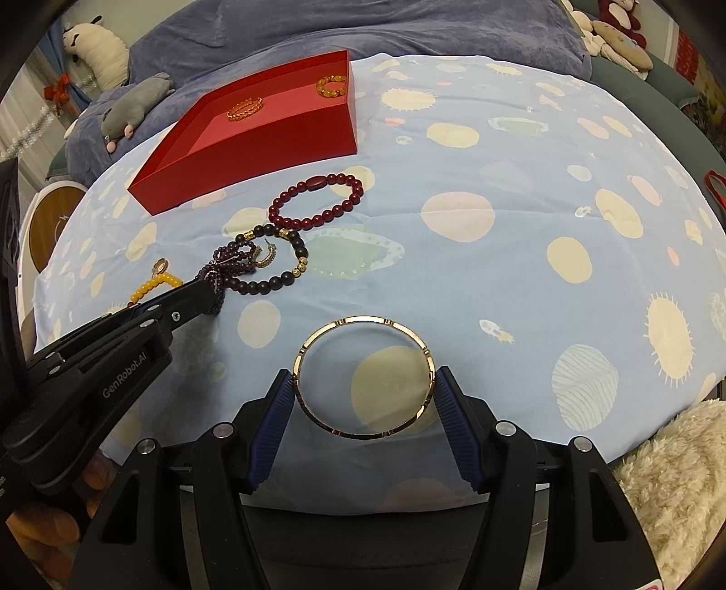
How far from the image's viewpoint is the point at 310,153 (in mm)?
207

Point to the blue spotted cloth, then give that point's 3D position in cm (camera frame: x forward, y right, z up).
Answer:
(499, 235), at (15.7, 8.4, 4.3)

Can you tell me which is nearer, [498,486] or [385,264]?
[498,486]

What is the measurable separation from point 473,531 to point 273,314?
0.525ft

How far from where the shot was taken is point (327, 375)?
5.43 inches

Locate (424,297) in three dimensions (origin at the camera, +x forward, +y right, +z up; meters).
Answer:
(0.148, 0.032, 0.005)

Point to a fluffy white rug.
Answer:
[671,490]

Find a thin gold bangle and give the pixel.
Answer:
[363,378]

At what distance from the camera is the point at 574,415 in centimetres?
10.5

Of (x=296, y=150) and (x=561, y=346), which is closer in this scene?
(x=561, y=346)

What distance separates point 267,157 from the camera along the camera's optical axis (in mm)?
205

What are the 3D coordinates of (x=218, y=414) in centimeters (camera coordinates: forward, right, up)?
(13.7, -8.4, -6.2)

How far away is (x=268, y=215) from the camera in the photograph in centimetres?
19.0

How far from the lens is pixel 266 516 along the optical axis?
0.112m

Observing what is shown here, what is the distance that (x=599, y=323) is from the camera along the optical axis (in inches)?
4.78

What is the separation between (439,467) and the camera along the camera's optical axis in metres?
0.110

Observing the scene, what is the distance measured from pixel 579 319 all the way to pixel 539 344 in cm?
3.4

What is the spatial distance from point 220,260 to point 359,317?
0.111 m

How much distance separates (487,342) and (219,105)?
49.0 cm

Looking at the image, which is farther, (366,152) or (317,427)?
(366,152)
